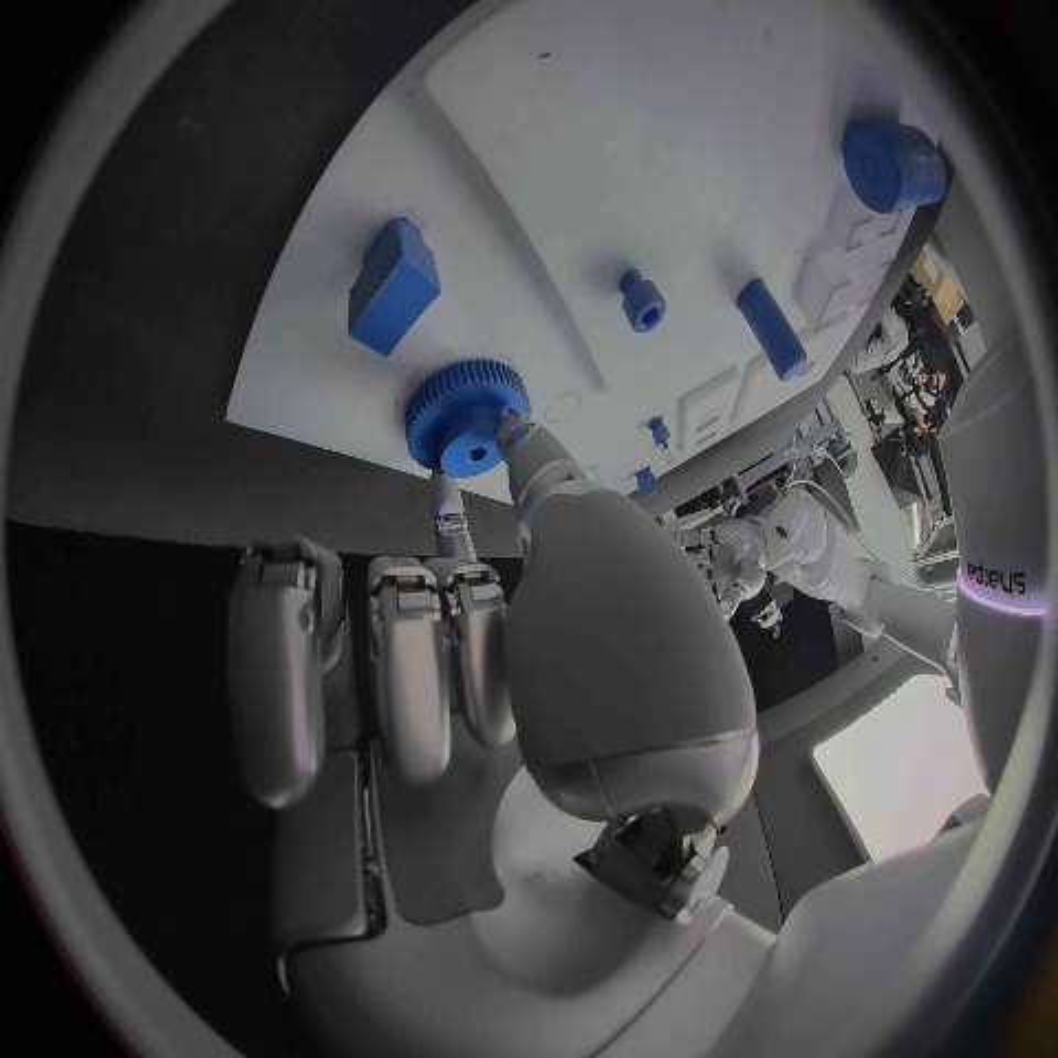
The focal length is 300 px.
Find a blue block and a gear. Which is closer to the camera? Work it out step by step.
Blue block: at (393, 285), depth ≈ 5.2 cm
Gear: at (466, 417), depth ≈ 11.7 cm
Comparison: 5.2 < 11.7
Answer: blue block
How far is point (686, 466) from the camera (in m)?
0.388
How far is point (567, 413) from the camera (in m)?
0.171
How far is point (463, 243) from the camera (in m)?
0.071
